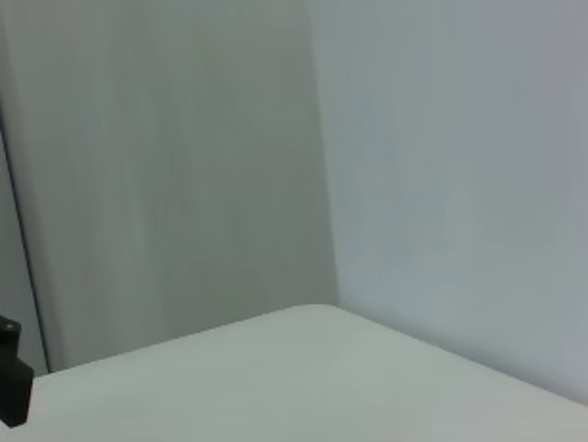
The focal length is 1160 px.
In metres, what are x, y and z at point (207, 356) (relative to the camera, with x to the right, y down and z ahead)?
(-0.063, 0.100, 0.849)

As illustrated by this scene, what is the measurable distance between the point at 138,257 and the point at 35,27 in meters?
0.49

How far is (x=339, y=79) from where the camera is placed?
2.931 ft

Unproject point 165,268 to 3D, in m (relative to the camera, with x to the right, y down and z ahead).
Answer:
(-0.189, 0.070, 1.696)

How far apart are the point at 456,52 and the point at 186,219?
2.860 ft

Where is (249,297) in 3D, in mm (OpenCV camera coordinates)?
(-56, 97, 1466)

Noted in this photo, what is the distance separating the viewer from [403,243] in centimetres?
86.1

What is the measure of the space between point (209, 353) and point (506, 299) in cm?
22.4

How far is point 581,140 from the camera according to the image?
0.68 metres

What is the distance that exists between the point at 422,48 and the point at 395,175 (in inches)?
3.98

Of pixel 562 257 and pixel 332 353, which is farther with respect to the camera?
pixel 332 353

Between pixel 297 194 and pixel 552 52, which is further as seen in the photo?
pixel 297 194

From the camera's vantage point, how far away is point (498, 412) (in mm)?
716

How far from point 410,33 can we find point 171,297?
970 mm

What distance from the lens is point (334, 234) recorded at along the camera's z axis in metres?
0.95

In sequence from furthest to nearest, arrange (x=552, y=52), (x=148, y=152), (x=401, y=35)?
(x=148, y=152)
(x=401, y=35)
(x=552, y=52)

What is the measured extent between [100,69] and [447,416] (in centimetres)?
117.3

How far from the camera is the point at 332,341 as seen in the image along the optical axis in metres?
0.86

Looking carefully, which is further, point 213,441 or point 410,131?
point 410,131

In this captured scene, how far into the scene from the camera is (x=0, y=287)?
2.37 metres

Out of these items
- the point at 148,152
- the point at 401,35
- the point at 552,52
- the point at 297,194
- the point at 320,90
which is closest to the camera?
the point at 552,52

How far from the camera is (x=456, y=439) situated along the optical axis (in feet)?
2.23

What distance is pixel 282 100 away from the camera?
50.68 inches
